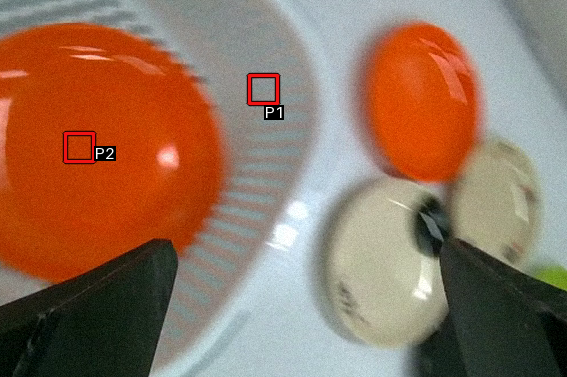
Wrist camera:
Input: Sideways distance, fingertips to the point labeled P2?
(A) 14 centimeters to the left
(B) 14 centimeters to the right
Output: A
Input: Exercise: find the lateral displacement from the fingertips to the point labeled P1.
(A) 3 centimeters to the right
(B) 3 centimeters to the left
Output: B
